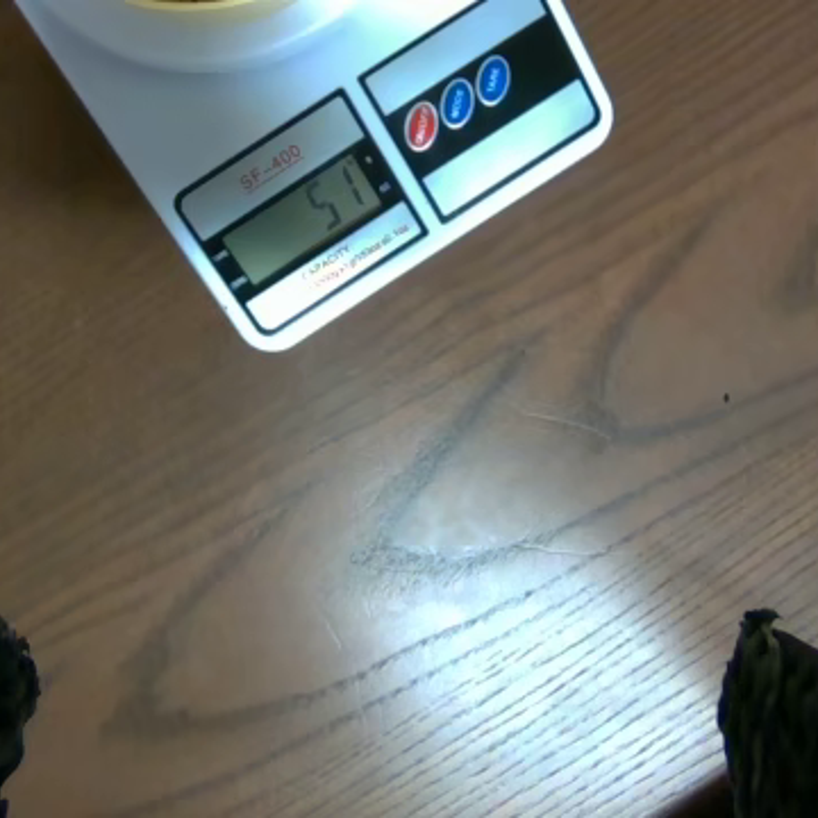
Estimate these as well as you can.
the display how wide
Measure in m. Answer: 0.020 m
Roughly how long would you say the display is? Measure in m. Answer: 0.051 m
